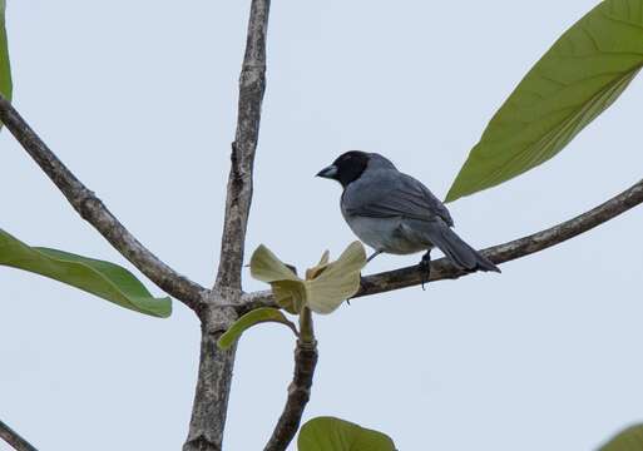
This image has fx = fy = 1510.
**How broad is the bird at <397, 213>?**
~69 millimetres

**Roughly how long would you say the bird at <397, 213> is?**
~145 millimetres

